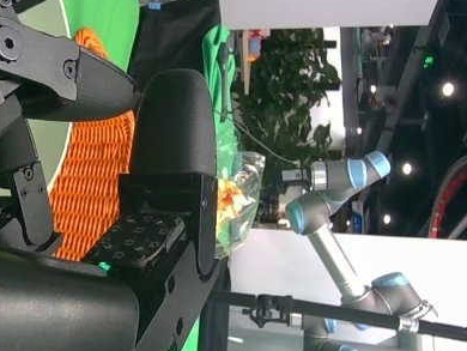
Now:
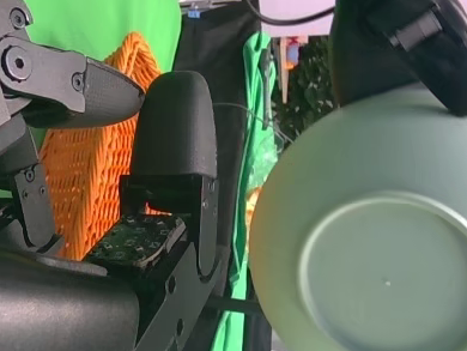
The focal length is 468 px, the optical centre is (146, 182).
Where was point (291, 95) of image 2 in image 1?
[253, 87]
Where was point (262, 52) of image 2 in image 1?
[221, 45]
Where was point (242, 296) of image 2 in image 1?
hidden
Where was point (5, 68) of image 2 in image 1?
moved
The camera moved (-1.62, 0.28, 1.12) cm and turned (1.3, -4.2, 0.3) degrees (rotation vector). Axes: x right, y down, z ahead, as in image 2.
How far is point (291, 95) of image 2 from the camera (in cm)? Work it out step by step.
In image 1: (253, 87)
Lens distortion: small
Without the rotation = (253, 87) rotated by (-1.3, 4.2, -0.3) degrees = (289, 96)
Disparity in x = 289 - 291 = -2 px, too small to triangulate
Depth: about 434.8 cm
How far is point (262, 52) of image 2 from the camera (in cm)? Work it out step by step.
In image 1: (221, 45)
Lens distortion: small
Without the rotation = (221, 45) rotated by (-1.3, 4.2, -0.3) degrees = (255, 54)
Disparity in x = 255 - 262 = -7 px, too small to triangulate
Depth: about 119.2 cm
